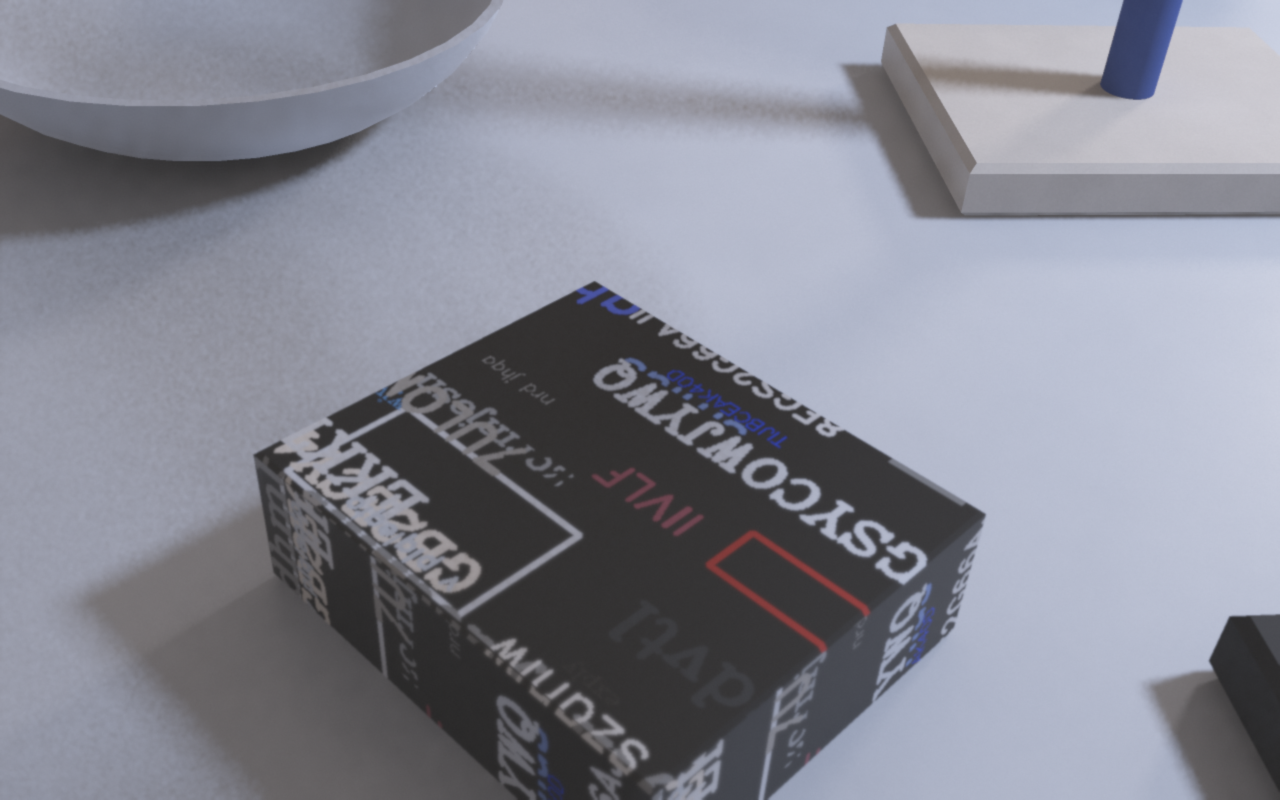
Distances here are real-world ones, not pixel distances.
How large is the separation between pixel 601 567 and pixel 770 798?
1.71 inches

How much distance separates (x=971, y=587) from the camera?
0.239 meters

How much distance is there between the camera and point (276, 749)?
0.205m

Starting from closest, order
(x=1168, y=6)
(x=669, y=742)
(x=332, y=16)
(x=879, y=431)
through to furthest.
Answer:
1. (x=669, y=742)
2. (x=879, y=431)
3. (x=1168, y=6)
4. (x=332, y=16)

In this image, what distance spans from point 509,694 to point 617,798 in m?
0.021

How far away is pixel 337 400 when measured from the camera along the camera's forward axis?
0.891ft

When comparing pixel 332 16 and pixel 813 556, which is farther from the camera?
pixel 332 16

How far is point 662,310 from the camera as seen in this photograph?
0.992 ft

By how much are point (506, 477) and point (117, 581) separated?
7.3 centimetres

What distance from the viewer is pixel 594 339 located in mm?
244

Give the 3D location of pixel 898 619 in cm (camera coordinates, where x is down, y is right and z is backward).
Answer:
(3.4, 4.0, -20.6)

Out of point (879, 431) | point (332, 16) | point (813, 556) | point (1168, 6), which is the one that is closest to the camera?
point (813, 556)

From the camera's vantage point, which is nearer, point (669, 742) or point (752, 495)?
point (669, 742)

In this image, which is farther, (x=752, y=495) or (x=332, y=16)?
(x=332, y=16)

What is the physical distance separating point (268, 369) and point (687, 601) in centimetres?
12.4

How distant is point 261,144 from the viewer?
31.6cm

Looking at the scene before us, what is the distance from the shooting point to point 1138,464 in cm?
26.8

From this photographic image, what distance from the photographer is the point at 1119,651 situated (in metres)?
0.229

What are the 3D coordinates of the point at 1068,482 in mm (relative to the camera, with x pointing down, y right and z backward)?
(16, 84, -263)

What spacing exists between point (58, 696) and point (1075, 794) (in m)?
0.158

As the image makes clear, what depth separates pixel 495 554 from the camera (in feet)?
0.655

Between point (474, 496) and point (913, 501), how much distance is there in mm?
69

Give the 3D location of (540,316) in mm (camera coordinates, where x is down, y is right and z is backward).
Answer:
(-15, -18, -248)
